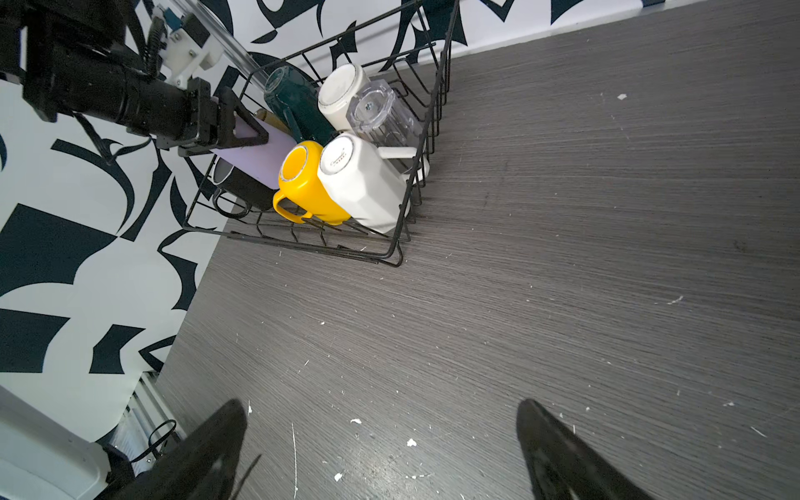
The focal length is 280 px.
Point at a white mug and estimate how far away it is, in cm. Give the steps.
Pixel: (365, 184)
Edge pixels: (319, 169), (404, 192)
Apparent span = sqrt((404 - 319)^2 + (192 - 169)^2) = 88 px
Physical span: about 10.1 cm
Distance from the camera = focal length * physical span / apparent span = 280 * 10.1 / 88 = 32.1 cm
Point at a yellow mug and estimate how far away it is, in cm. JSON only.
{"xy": [298, 181], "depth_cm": 34.7}
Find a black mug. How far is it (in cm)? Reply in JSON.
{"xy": [231, 181], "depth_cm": 45.6}
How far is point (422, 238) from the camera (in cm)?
38.0
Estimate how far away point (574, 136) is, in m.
0.323
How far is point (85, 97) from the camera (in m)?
0.255
